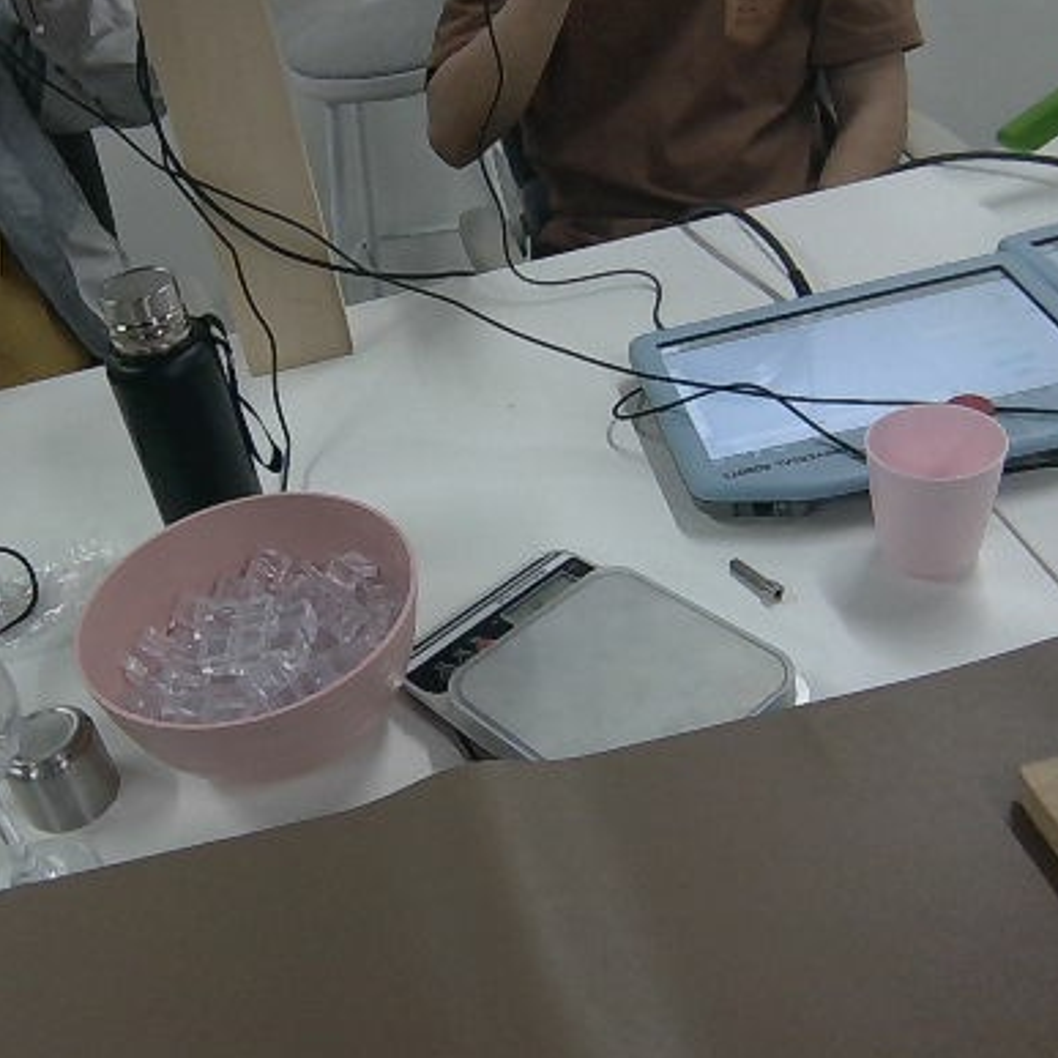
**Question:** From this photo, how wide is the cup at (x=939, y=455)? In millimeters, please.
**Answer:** I'd estimate 66mm.

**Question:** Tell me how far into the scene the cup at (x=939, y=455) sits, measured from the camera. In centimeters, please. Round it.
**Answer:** It's roughly 74cm from the lens.

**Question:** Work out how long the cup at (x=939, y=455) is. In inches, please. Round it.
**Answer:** It's about 4in long.

